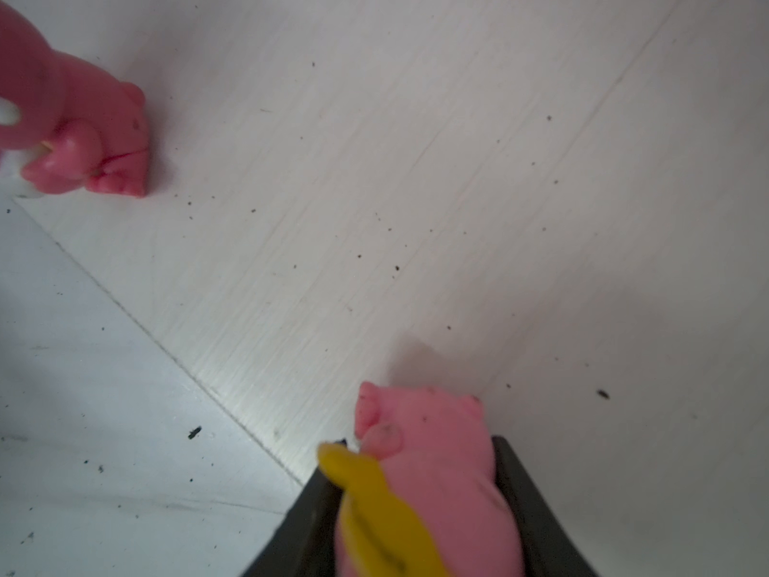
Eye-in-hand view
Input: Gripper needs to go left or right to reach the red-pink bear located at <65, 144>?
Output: Left.
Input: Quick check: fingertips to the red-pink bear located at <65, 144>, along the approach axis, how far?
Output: 3.3 centimetres.
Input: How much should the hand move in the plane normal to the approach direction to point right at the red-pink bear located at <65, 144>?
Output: Left 9.4 centimetres; up 7.7 centimetres.
